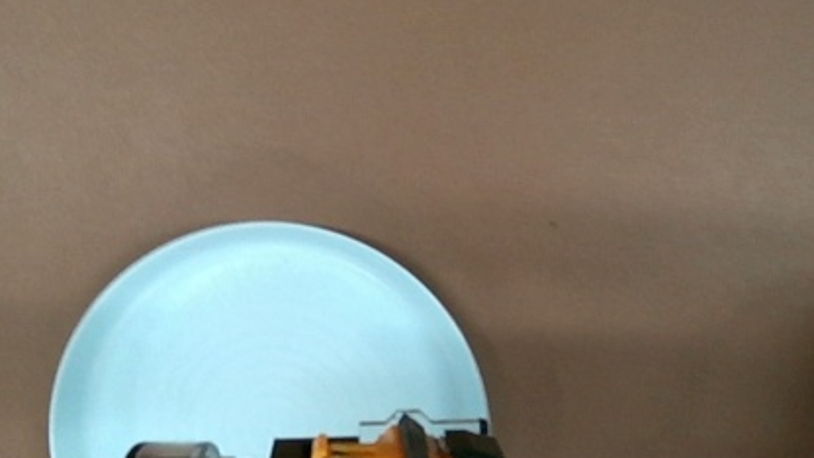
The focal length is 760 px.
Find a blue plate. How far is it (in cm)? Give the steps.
Position in the image: (251, 333)
Edges: (51, 413), (433, 296)
Apparent span = sqrt((433 - 51)**2 + (413 - 296)**2) = 400 px
Real span ~ 16.7 cm
Depth = focal length * real span / apparent span = 760 * 16.7 / 400 = 31.7 cm
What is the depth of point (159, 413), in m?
0.329
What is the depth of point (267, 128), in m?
0.323
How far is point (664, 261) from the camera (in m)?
0.334
